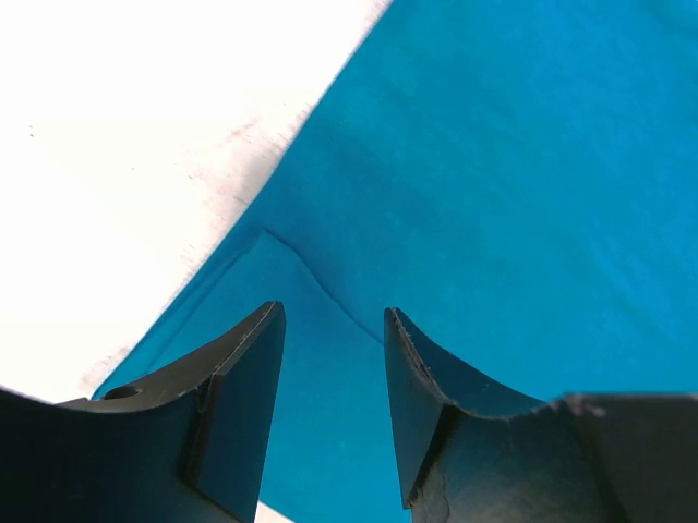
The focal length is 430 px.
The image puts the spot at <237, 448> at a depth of 0.09 m.
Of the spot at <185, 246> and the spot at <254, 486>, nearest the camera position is the spot at <254, 486>.
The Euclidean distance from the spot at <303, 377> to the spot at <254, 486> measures 0.12 m.
